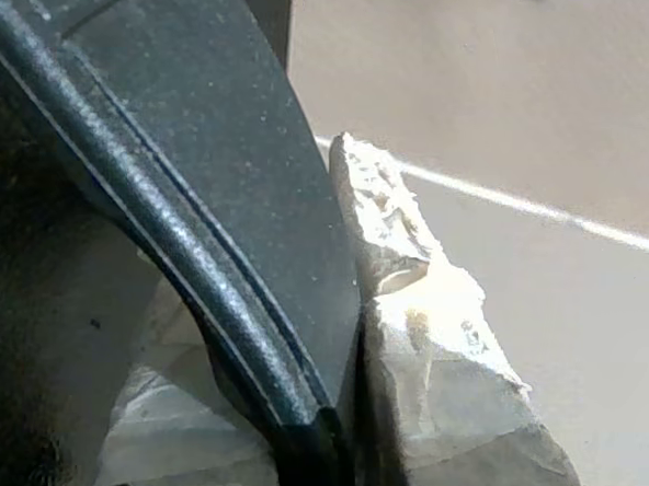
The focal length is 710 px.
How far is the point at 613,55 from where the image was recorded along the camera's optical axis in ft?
1.166

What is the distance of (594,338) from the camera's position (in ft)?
1.649

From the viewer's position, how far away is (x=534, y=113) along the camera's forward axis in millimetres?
426

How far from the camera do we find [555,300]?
515mm

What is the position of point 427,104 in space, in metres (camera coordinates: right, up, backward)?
(0.063, 0.088, -0.454)

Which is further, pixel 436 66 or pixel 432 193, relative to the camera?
pixel 432 193

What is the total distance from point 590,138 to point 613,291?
132mm

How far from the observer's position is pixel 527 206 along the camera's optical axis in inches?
21.10

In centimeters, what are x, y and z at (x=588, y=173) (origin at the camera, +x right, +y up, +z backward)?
(16.5, 4.5, -46.8)

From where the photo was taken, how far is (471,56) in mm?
393

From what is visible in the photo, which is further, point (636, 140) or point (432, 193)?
point (432, 193)

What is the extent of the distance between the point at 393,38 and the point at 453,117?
0.265 ft

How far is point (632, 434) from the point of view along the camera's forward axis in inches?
18.87

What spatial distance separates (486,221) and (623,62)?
19.7 cm

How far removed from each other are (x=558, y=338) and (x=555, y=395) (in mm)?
39

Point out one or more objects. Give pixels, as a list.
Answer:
- case handle (146, 87)

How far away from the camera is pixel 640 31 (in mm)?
335
